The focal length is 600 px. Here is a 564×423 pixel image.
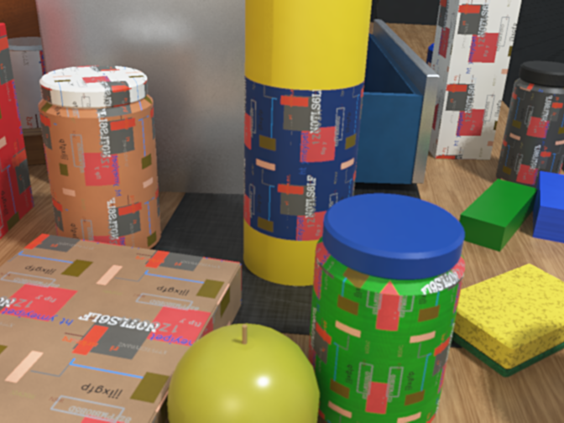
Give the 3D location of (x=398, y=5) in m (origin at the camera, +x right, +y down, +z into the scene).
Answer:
(0.519, -0.920, 2.672)

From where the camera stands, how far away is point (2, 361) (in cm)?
32.5

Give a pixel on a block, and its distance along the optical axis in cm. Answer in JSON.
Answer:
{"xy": [558, 208], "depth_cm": 53.9}

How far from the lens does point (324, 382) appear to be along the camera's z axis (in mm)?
326

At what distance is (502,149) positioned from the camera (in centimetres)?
66.0

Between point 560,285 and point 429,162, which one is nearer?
point 560,285

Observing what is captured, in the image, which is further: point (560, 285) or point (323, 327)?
point (560, 285)

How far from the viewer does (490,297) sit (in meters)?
0.42

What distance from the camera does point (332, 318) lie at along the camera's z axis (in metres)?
0.31

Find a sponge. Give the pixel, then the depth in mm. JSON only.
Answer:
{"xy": [520, 319], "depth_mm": 394}

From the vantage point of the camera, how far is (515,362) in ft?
1.24

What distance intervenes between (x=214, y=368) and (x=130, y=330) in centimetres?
9.3

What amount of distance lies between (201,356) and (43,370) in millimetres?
94

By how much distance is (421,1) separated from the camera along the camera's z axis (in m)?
2.65

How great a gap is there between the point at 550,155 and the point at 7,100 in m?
0.53

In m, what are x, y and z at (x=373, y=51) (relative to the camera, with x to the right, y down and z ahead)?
(0.133, -0.231, 0.867)

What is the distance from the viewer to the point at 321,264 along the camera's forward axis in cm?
30.6

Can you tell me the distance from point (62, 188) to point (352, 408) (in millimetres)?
278
